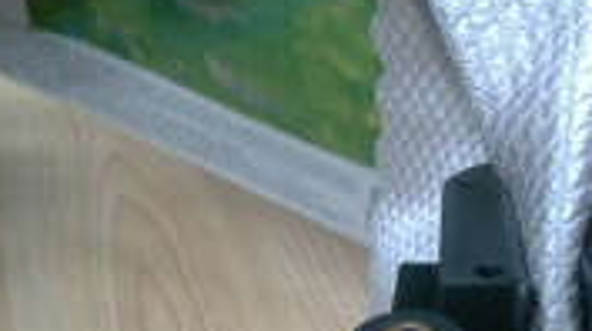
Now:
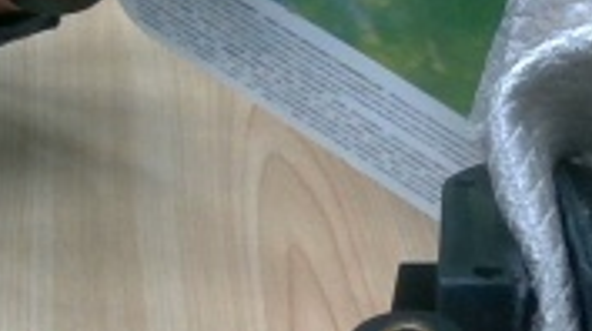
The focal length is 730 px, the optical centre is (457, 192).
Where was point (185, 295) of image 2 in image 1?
[48, 314]
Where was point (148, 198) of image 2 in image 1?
[15, 243]
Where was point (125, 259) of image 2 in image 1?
out of view
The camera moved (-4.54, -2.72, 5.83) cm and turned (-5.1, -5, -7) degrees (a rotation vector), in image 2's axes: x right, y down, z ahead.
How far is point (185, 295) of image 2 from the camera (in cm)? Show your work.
Same point in image 1: (48, 314)
Lens distortion: small
Without the rotation = (48, 314) rotated by (5.1, 5, 7) degrees = (123, 200)
Disparity in y = 200 - 295 = -95 px
Pixels from centre = 200 - 192 = 8 px
Depth = (focal length × move down - pixels from centre × move ahead) / disparity = (730 × (-2.72) - 8 × 5.83) / (-95) = (-1985.6 - 46.64) / (-95) = -2032.24 / (-95) = 21.4 cm
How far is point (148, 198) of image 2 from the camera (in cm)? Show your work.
Same point in image 1: (15, 243)
Lens distortion: small
Without the rotation = (15, 243) rotated by (5.1, 5, 7) degrees = (99, 129)
Disparity in y = 129 - 198 = -69 px
Pixels from centre = 129 - 192 = -63 px
Depth = (focal length × move down - pixels from centre × move ahead) / disparity = (730 × (-2.72) - (-63) × 5.83) / (-69) = (-1985.6 - (-367.29)) / (-69) = -1618.31 / (-69) = 23.5 cm
